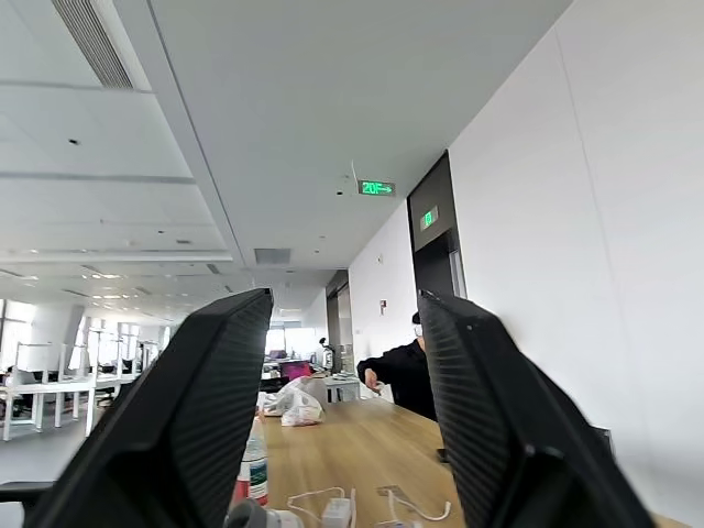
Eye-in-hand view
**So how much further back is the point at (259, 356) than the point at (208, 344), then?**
2.3 cm.

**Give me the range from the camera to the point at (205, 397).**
5.8 cm.

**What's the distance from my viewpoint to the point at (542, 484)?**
5.1 cm.

